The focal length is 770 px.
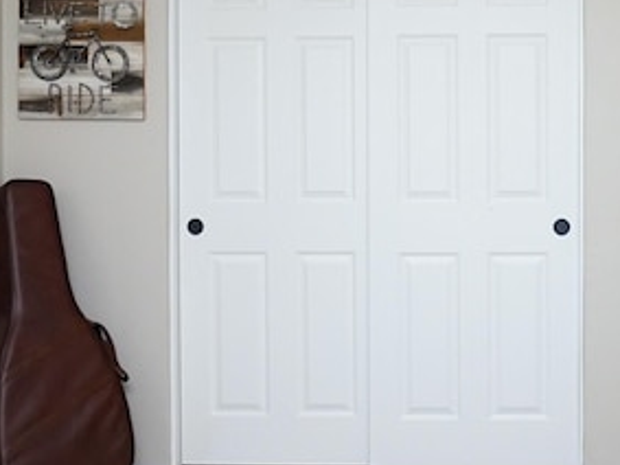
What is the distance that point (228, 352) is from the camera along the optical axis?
3.11 m

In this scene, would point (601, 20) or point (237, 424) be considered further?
point (237, 424)

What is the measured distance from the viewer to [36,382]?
2.83 m

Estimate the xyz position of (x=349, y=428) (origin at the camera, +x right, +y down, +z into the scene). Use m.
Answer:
(0.16, 0.75, 3.04)

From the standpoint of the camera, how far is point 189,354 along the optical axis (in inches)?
123

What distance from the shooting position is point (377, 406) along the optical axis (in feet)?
9.76

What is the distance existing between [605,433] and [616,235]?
28.6 inches

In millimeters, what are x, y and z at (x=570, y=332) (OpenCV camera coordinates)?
(971, 376, 2798)

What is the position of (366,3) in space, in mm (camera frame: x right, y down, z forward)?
(214, -860, 2872)

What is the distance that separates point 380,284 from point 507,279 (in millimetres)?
478

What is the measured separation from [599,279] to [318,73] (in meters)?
1.31

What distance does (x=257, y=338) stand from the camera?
3080mm

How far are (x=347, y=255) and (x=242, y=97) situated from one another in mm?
718

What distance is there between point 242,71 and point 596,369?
1.73 m

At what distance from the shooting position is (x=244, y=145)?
3.02 metres

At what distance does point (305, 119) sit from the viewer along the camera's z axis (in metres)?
2.97

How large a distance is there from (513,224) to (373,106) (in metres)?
0.69

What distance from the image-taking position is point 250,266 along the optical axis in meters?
3.06

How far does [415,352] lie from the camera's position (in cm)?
294
